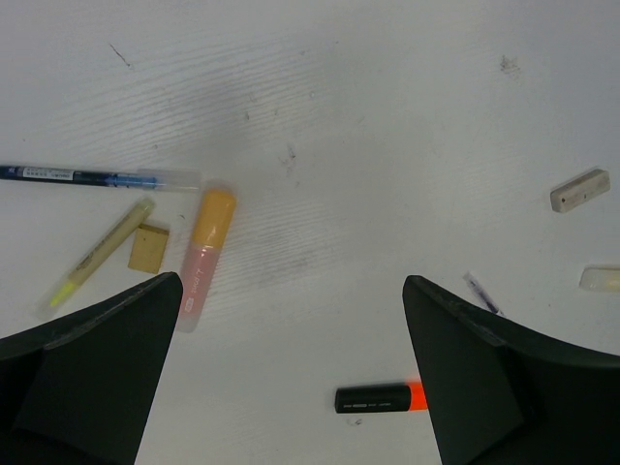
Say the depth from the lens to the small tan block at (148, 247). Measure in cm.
Approximately 27.7 cm

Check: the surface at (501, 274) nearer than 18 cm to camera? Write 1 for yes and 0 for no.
0

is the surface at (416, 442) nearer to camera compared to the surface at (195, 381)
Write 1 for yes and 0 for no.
0

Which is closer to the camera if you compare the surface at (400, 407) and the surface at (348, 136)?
The surface at (348, 136)

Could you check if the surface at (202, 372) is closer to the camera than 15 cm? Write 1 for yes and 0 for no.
0

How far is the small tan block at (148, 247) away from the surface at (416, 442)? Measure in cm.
Approximately 34.6 cm

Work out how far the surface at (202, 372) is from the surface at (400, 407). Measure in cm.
Approximately 19.3 cm

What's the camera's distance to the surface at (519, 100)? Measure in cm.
Approximately 31.7 cm

